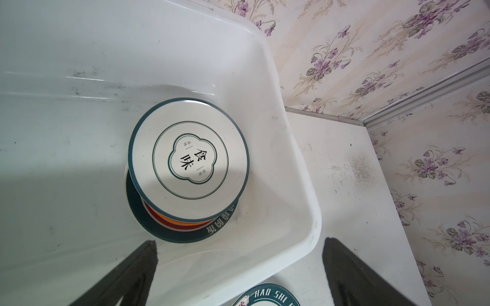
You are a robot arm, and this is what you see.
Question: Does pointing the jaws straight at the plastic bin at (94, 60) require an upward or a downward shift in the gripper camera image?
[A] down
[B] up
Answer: [B]

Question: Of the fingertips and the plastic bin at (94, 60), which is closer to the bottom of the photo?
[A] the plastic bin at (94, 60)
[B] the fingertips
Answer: [B]

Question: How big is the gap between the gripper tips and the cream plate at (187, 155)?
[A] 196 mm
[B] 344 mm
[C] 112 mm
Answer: [A]

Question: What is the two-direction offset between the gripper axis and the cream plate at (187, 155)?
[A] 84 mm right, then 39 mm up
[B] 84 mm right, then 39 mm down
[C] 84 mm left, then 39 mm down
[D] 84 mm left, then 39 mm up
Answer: [C]

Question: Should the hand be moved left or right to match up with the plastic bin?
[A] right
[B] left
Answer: [B]

